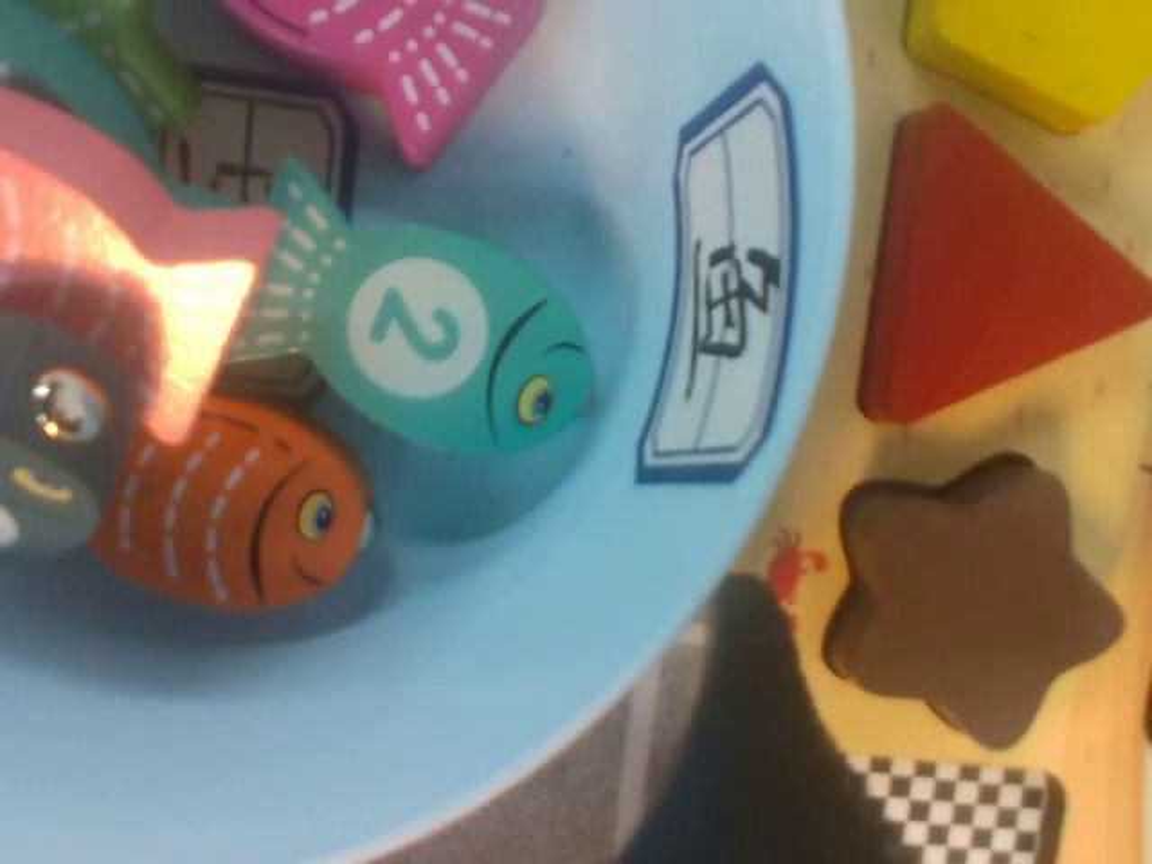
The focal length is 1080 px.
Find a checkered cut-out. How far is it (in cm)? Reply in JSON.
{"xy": [958, 814], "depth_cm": 13.9}
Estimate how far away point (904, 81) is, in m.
0.128
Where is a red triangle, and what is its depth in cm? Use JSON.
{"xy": [998, 283], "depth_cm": 12.5}
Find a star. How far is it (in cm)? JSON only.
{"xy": [969, 607], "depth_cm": 12.9}
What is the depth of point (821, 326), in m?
0.089
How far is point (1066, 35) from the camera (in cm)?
12.2
